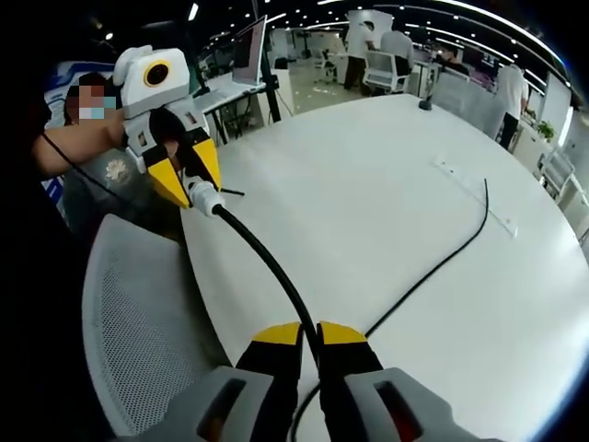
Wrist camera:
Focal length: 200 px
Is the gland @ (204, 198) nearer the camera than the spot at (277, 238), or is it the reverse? The gland @ (204, 198).
